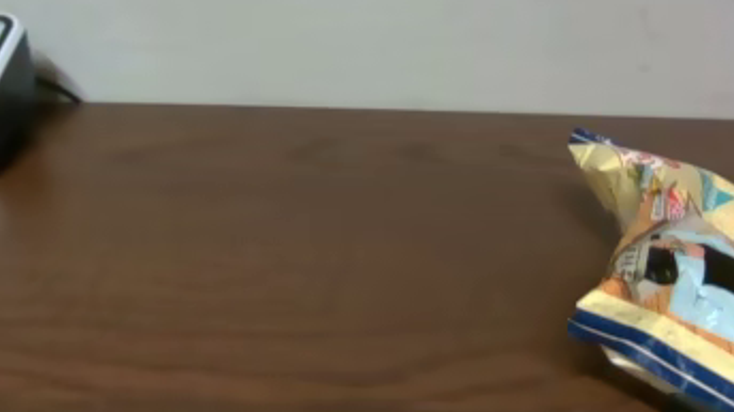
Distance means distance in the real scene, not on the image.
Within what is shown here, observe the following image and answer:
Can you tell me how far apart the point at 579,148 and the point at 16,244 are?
1.149 feet

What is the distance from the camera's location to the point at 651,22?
60.5 cm

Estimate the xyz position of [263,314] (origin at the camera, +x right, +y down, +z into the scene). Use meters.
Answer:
(-0.057, 0.059, 0.370)

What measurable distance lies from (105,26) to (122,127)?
8.4 cm

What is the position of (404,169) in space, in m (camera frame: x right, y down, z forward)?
(0.026, -0.027, 0.527)

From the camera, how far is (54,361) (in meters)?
0.325

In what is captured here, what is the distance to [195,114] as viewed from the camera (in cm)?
58.6

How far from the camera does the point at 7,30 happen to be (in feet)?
1.574

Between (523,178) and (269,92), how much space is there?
22.6 centimetres

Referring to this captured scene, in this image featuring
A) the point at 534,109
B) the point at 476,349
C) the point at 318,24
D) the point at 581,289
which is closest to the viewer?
the point at 476,349

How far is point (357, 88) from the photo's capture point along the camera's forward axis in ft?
1.991

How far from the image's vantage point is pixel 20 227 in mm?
419

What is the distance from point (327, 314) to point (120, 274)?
124 mm

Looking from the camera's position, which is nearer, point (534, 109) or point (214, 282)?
point (214, 282)

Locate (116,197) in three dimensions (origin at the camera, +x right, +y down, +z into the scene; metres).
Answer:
(-0.173, -0.006, 0.461)

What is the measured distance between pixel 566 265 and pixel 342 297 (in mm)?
142

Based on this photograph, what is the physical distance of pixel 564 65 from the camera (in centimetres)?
61.7

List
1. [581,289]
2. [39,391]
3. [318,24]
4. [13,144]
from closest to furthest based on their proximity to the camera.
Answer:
[39,391] → [581,289] → [13,144] → [318,24]

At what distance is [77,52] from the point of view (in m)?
0.562

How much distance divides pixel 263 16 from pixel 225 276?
0.257 meters

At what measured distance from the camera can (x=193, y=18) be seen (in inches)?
21.95

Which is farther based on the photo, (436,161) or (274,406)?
(436,161)
